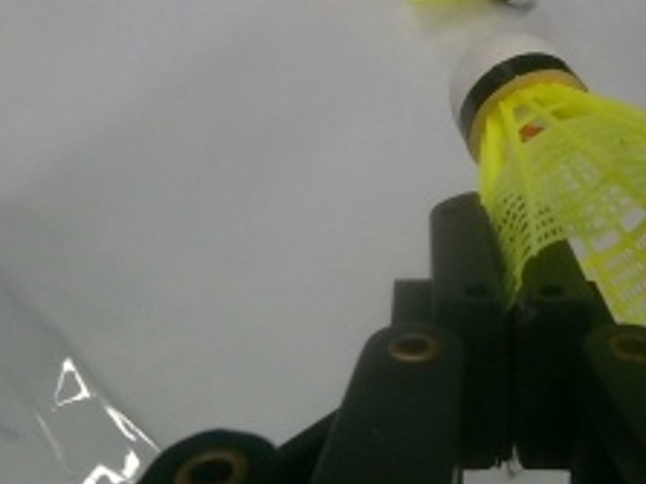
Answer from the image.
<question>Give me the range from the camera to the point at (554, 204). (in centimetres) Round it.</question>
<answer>9 cm</answer>
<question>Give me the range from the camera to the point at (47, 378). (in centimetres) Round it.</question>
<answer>29 cm</answer>
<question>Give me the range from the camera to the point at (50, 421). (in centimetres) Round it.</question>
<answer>28 cm</answer>
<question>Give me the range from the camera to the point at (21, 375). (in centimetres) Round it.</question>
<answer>29 cm</answer>
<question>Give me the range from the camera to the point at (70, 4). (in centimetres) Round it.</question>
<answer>35 cm</answer>
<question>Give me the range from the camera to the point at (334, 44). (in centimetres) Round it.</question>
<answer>36 cm</answer>
